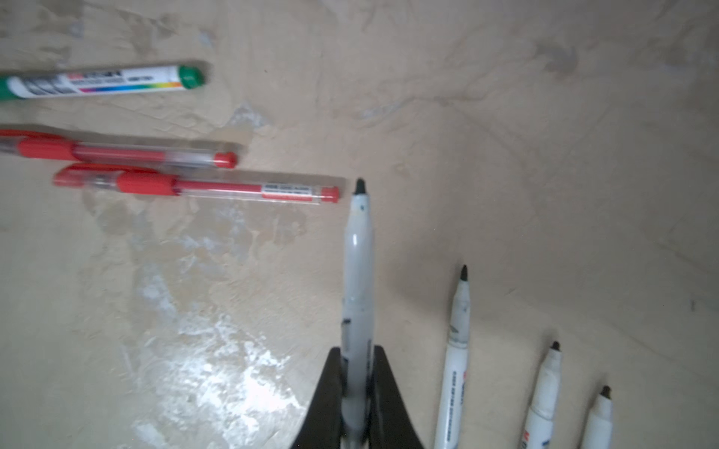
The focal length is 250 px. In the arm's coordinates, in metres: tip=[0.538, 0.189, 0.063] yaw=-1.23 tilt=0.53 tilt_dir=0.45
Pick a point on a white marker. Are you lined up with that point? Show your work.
White marker: at (455, 360)
Spot straight below the gripper: (352, 365)
Error right in the image ≈ 0.048 m
Error up in the image ≈ -0.011 m
Image right, in the arm's axes = (cos(yaw), sin(yaw)) = (cos(-1.23), sin(-1.23)) = (0.334, -0.942)
Image up, in the arm's axes = (-sin(yaw), cos(yaw)) = (0.942, 0.334)
Move = error right × image right + error up × image up = 0.048 × (0.334, -0.942) + (-0.011) × (0.942, 0.334) = (0.006, -0.049) m
Goal = tip + move = (0.538, 0.189) + (0.006, -0.049) = (0.544, 0.140) m
Length of the move = √(0.006² + (-0.049)²) = 0.049 m
Lined up (within 0.02 m)? 0.049 ≥ 0.02, so no
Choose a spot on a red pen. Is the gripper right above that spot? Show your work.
Red pen: at (121, 178)
Spot straight below the gripper: (352, 365)
Error right in the image ≈ -0.121 m
Error up in the image ≈ 0.073 m
Image right, in the arm's axes = (cos(yaw), sin(yaw)) = (cos(-1.23), sin(-1.23)) = (0.334, -0.942)
Image up, in the arm's axes = (-sin(yaw), cos(yaw)) = (0.942, 0.334)
Move = error right × image right + error up × image up = -0.121 × (0.334, -0.942) + 0.073 × (0.942, 0.334) = (0.028, 0.138) m
Goal = tip + move = (0.538, 0.189) + (0.028, 0.138) = (0.566, 0.327) m
Length of the move = √(0.028² + 0.138²) = 0.141 m
Lined up (within 0.02 m)? 0.141 ≥ 0.02, so no
